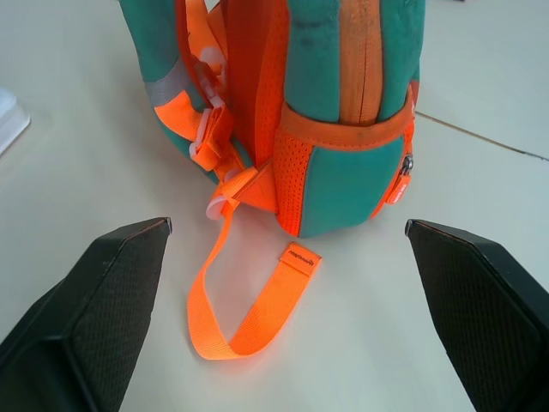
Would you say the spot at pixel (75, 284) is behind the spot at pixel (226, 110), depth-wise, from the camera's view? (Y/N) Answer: N.
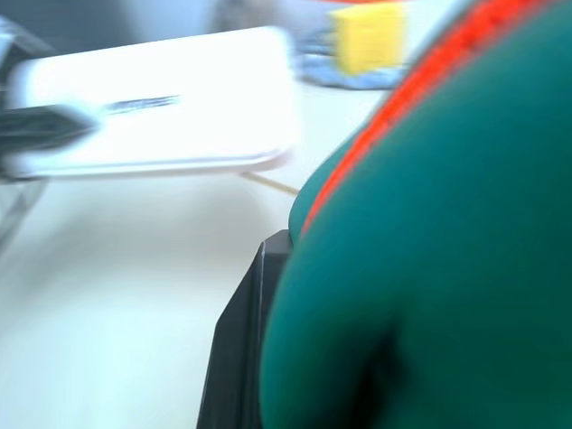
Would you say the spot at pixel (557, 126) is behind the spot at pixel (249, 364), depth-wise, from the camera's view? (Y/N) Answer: N.
